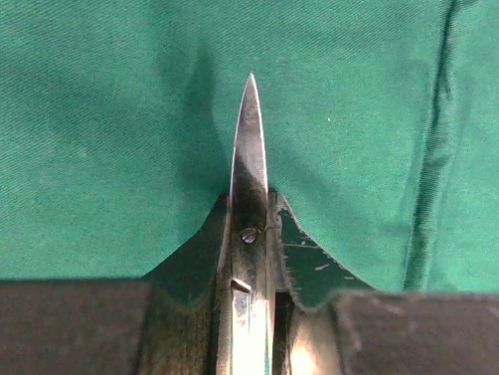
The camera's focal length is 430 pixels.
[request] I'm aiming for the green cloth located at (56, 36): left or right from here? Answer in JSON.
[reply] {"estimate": "left"}
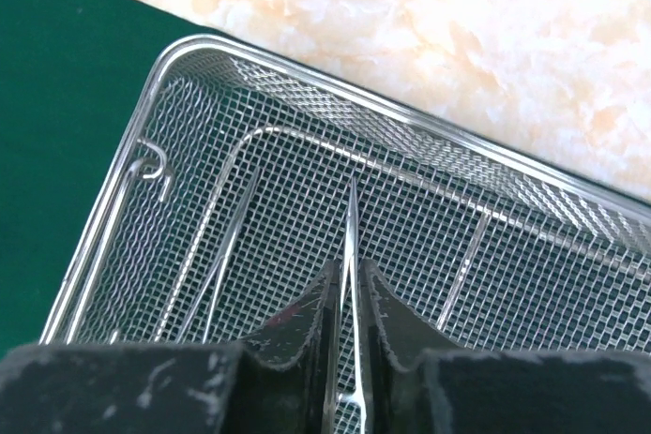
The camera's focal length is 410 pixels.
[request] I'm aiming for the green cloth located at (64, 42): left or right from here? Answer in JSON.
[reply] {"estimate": "left"}
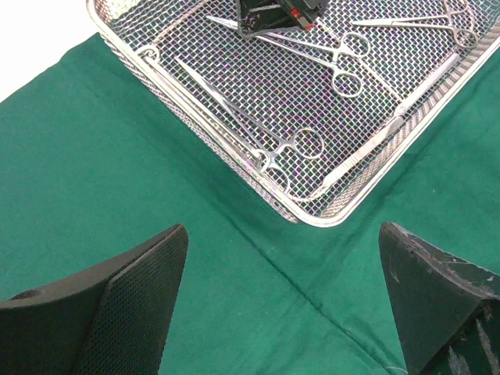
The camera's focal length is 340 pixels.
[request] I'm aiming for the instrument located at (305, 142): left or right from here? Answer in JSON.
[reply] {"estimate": "right"}
